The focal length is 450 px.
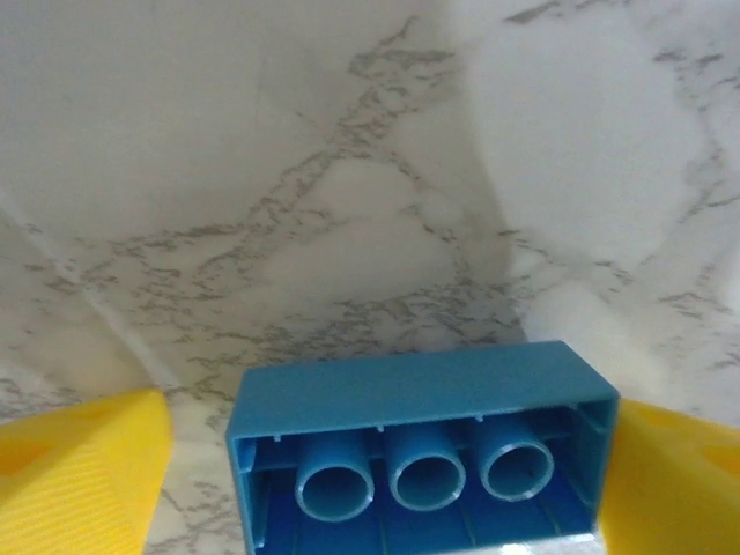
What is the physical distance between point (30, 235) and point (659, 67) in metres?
0.115

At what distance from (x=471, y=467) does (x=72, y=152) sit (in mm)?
91

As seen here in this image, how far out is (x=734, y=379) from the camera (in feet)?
0.346

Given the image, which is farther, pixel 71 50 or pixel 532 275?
pixel 532 275

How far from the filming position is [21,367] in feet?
0.282

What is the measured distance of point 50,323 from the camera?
3.30 inches

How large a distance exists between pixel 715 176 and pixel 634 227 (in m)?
0.018

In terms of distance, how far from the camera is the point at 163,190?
7.8cm

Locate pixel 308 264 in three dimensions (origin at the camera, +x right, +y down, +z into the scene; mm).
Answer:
(-11, -2, 85)

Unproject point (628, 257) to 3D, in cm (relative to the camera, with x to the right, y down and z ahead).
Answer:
(5.3, -0.4, 9.2)

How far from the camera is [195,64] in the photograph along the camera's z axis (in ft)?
0.238

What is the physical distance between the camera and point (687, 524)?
0.207 ft

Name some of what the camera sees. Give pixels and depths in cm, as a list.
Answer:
- blue lego (416, 399): 7.5 cm

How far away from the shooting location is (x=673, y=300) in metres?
0.097

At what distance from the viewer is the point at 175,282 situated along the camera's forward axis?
0.275 feet

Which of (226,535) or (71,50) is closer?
(71,50)

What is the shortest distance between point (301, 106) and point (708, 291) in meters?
0.093
